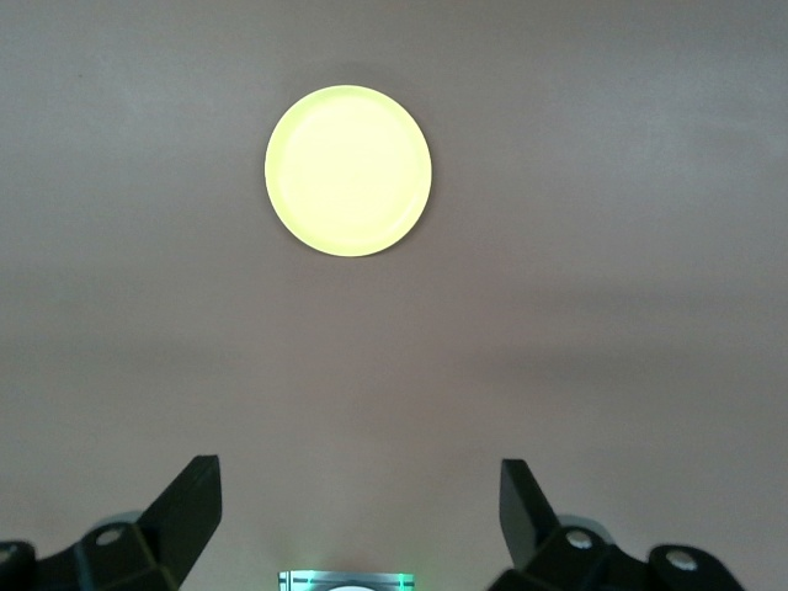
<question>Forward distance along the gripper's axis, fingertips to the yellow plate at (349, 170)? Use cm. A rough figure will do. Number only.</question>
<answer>40</answer>
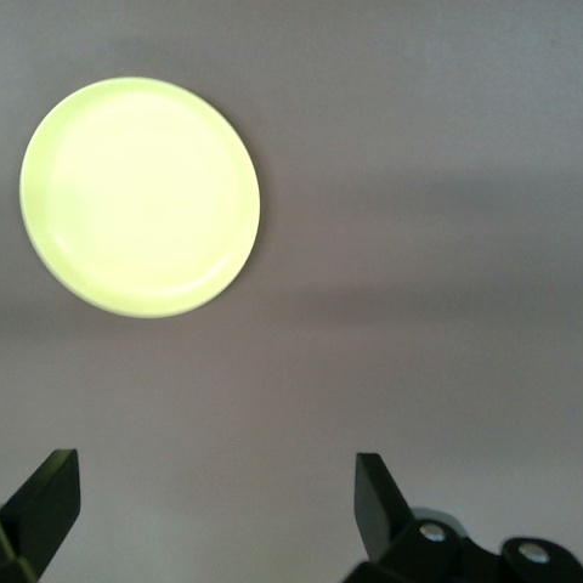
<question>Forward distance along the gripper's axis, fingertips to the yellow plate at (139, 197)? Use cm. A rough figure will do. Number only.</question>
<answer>23</answer>
